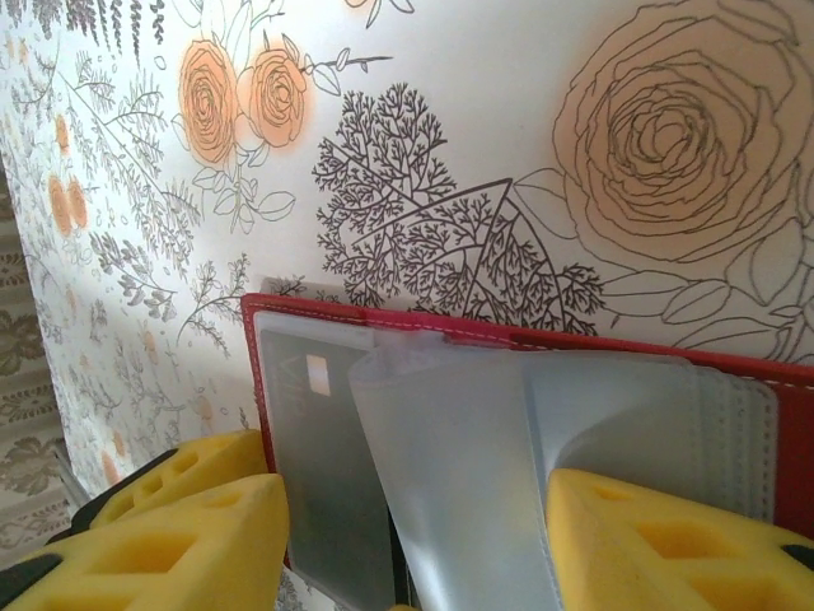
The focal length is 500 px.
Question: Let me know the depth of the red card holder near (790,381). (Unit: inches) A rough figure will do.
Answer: 3

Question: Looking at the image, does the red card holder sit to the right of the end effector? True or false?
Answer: true

